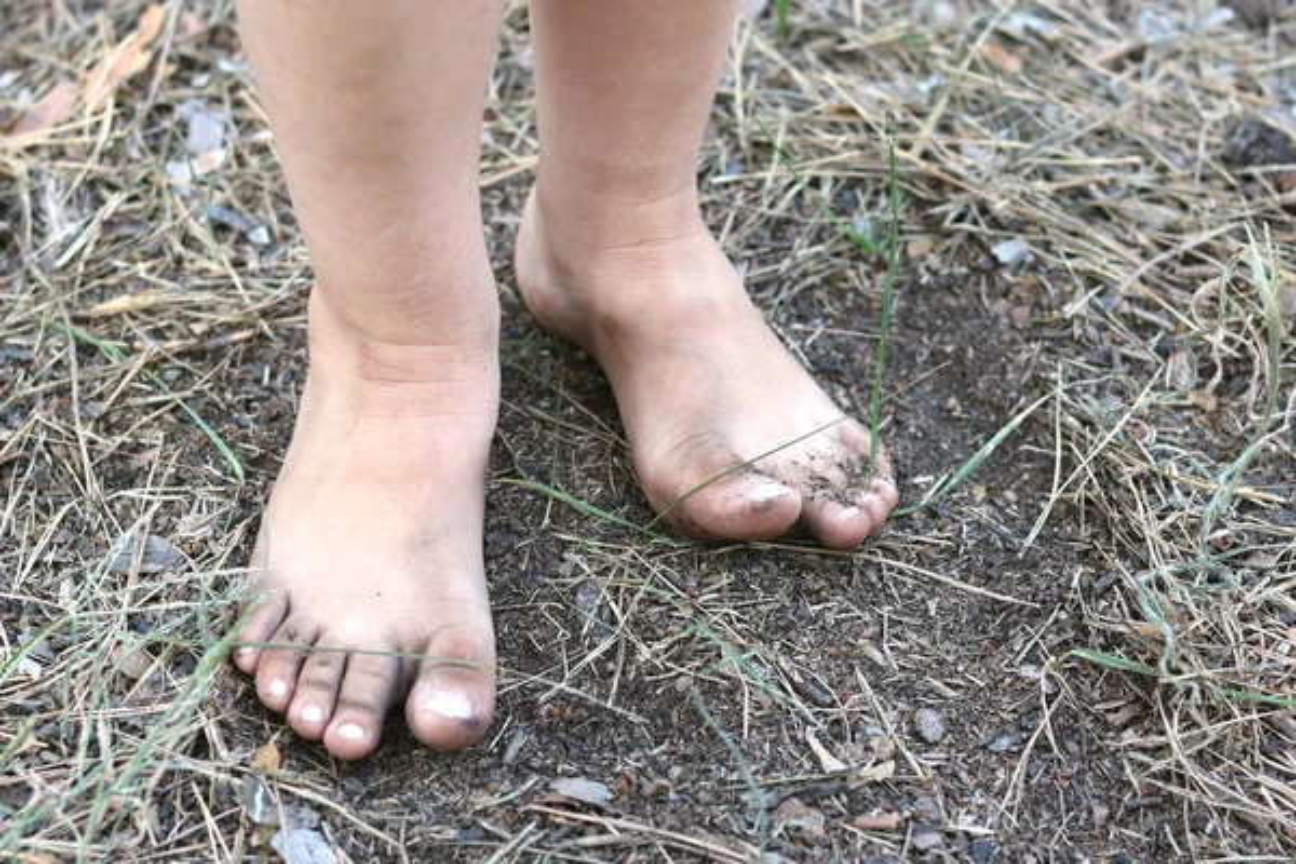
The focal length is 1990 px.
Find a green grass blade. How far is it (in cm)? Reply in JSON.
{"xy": [886, 294], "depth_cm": 62.5}
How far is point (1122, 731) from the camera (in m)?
0.608
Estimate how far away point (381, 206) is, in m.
0.549
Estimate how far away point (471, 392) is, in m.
0.622
